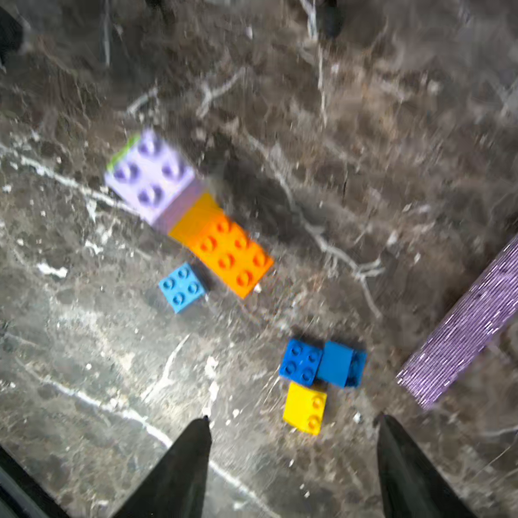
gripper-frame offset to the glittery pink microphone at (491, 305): right 0.176 metres, down 0.054 metres and forward 0.151 metres
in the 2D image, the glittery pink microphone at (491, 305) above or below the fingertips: above
